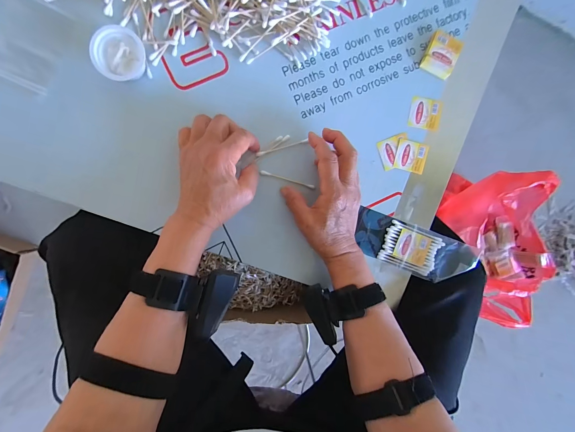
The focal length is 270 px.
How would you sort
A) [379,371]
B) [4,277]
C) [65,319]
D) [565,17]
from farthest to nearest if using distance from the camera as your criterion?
[565,17]
[4,277]
[65,319]
[379,371]

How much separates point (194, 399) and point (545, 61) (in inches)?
51.77

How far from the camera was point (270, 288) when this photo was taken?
0.739 m

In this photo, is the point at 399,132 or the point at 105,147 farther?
the point at 399,132

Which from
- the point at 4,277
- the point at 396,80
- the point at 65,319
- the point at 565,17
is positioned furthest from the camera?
the point at 565,17

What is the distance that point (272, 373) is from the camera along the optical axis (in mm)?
844

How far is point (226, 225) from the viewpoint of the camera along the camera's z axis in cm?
35.1

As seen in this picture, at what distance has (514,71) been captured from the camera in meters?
0.923

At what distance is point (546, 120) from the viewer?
91.3cm

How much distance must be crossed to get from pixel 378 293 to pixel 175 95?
1.107 feet

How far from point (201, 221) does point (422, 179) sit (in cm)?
29.5

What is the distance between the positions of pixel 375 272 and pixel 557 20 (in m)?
1.080

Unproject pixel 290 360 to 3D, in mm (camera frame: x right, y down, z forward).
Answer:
(11, 447, 851)

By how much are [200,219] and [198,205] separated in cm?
1.5

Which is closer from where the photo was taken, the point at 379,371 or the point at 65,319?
the point at 379,371

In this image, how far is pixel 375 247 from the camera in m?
0.377

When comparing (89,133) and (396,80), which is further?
(396,80)

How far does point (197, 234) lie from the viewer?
28.7 centimetres

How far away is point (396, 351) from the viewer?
27.5 centimetres

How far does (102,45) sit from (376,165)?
0.347 metres

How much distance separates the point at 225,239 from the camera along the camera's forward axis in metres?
0.353

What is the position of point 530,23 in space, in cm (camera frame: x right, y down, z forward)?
(79.0, -62.3, 89.1)

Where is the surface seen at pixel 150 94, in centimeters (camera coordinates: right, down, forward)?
(-16.3, -14.5, 32.6)
